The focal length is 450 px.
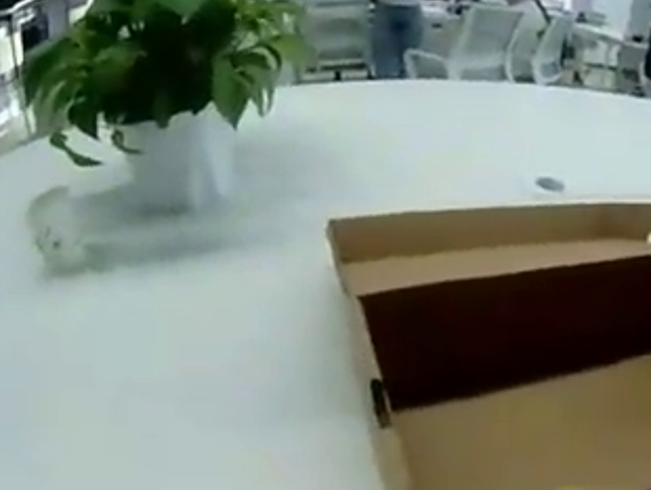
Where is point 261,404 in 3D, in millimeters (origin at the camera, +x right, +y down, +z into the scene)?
(-49, 109, 300)

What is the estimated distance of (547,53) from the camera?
8.279ft

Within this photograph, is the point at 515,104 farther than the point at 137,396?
Yes

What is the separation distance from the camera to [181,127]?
47.9 centimetres

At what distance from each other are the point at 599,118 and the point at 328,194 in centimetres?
65.0

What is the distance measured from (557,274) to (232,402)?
242 millimetres

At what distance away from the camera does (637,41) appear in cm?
288.7

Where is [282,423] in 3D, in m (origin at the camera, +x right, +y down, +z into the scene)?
(-0.033, 0.117, 0.284)

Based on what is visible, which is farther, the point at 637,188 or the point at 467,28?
the point at 467,28

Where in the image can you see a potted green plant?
(164, 49)

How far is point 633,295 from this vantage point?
27.0 centimetres

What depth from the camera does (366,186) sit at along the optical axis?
55.7 cm

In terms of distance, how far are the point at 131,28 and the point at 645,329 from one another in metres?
0.556

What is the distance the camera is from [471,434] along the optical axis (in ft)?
0.837

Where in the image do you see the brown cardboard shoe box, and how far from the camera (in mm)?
(578, 427), 243 mm

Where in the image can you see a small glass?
(59, 228)

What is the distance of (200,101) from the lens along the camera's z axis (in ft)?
1.526

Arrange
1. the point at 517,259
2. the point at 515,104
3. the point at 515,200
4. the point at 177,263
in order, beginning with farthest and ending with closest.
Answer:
the point at 515,104, the point at 515,200, the point at 177,263, the point at 517,259

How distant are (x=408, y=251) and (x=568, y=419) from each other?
0.669 feet

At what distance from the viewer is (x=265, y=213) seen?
0.522m
